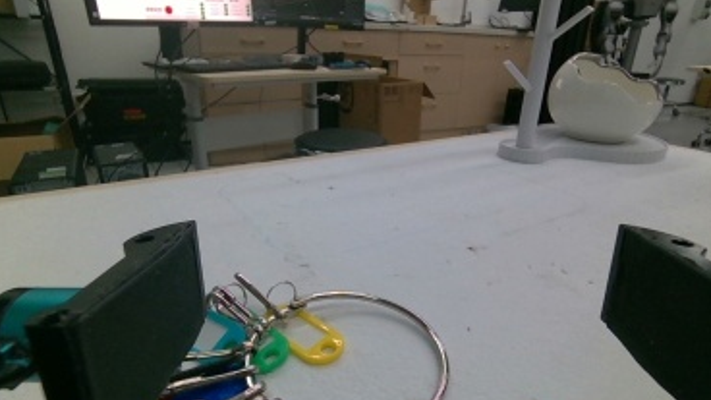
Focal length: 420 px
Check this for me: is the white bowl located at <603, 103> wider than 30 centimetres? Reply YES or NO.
NO

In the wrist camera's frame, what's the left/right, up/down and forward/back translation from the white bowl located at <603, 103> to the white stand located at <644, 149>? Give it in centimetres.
right: 5.4 / down: 5.6 / forward: 0.5

